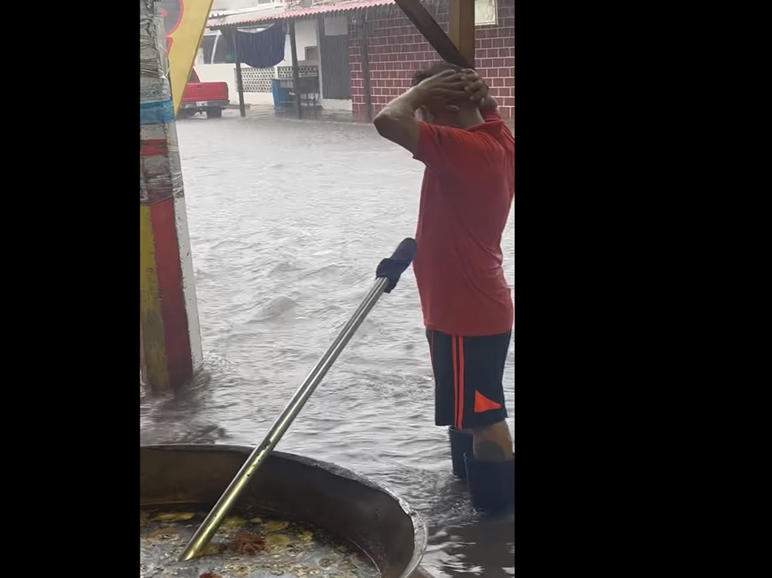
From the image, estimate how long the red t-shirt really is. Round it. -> 67 centimeters.
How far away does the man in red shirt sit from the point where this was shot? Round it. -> Looks like 445 centimeters.
